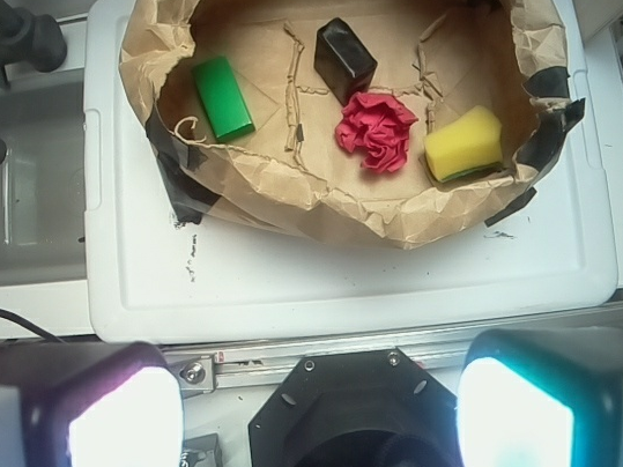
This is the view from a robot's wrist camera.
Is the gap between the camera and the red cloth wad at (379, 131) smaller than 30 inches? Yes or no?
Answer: yes
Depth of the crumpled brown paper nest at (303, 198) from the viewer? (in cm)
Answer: approx. 19.1 centimeters
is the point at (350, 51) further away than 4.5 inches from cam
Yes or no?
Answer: yes
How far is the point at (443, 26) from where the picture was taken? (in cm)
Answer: approx. 29.8 centimeters
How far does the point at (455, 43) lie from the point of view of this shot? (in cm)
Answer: approx. 29.5 centimeters
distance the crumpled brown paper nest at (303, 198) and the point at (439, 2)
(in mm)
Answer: approx. 226 millimeters
